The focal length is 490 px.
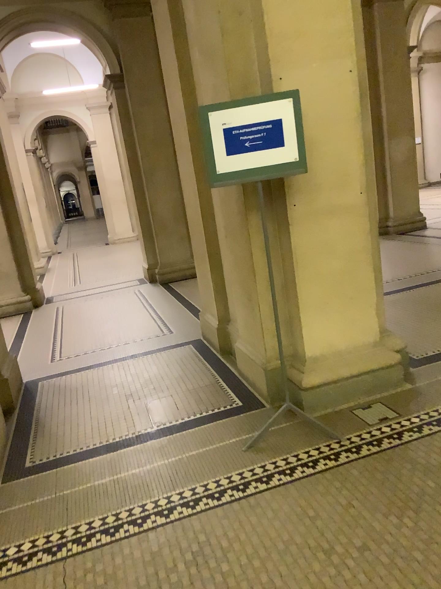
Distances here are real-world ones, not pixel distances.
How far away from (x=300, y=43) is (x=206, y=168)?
1142 mm

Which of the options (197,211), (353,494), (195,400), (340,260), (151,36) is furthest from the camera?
(151,36)

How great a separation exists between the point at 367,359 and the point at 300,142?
1.43 meters

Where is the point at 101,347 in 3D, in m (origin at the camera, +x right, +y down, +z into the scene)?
(-1.18, 0.59, 4.85)

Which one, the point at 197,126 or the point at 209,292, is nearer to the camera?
the point at 197,126

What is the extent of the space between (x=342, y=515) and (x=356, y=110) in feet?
7.02

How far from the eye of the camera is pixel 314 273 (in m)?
2.92

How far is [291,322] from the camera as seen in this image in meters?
2.98

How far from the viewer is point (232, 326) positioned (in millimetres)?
4008

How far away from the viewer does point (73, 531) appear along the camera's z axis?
220 centimetres

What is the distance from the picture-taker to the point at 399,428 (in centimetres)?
262

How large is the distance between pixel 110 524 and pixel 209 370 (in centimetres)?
178

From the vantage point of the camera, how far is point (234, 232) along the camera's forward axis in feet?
10.6

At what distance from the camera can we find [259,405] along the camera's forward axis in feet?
10.6

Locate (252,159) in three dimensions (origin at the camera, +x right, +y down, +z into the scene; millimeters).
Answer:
(168, -653, 2465)

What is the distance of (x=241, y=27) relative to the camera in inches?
104

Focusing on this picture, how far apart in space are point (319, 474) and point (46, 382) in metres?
2.66

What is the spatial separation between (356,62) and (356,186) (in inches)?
27.2

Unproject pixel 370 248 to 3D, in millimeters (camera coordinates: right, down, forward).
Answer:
(926, -243, 3002)

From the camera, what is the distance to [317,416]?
2.88m

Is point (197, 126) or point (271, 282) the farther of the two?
point (197, 126)

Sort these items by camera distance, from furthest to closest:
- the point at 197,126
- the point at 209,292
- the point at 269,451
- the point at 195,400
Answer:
the point at 209,292 → the point at 197,126 → the point at 195,400 → the point at 269,451

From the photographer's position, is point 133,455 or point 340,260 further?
point 340,260
